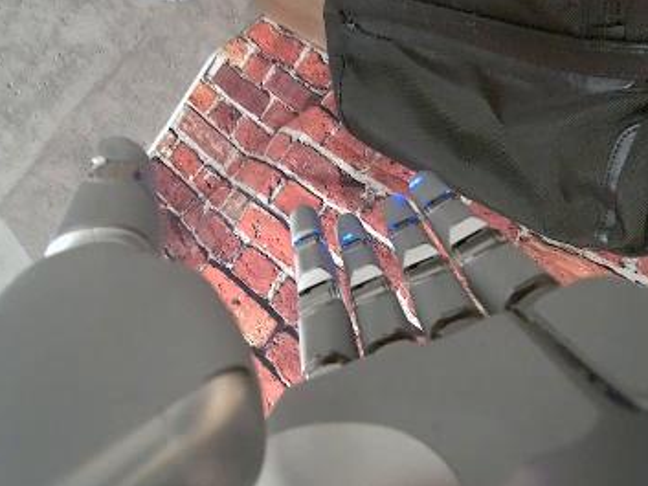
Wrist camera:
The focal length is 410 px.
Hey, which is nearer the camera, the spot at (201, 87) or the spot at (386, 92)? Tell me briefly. Closer: the spot at (386, 92)
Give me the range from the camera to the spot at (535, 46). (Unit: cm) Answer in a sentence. I'd say 22.8 cm.
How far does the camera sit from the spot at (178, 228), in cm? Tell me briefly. Close to 93.4 cm.
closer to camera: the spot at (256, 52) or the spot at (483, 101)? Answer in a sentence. It looks like the spot at (483, 101) is nearer.
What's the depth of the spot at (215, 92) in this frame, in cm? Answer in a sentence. I'd estimate 101.8 cm.
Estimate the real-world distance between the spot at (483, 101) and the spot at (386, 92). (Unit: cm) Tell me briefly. Just about 8.7 cm.
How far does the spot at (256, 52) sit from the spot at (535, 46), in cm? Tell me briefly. About 88.3 cm.
